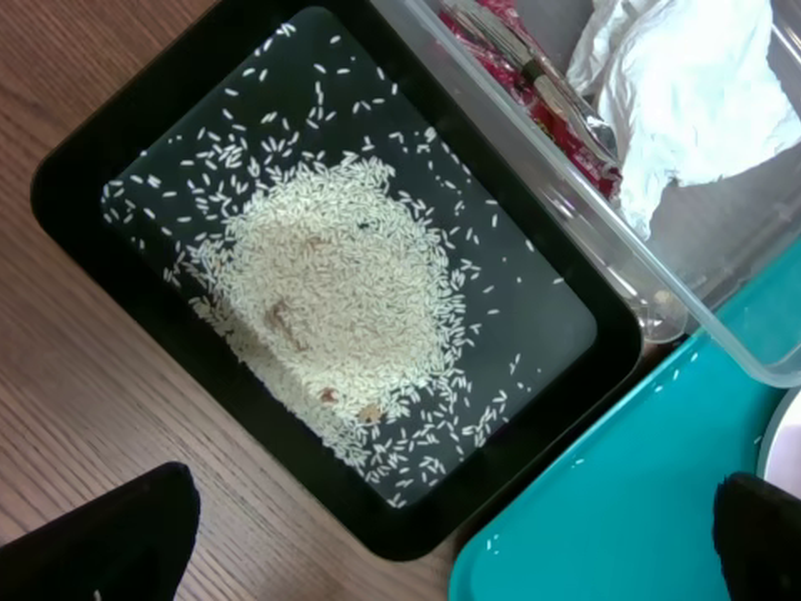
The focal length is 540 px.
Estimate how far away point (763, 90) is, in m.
0.304
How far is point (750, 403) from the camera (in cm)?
33.5
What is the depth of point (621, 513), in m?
0.335
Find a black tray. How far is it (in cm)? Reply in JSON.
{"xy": [399, 533], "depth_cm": 31.1}
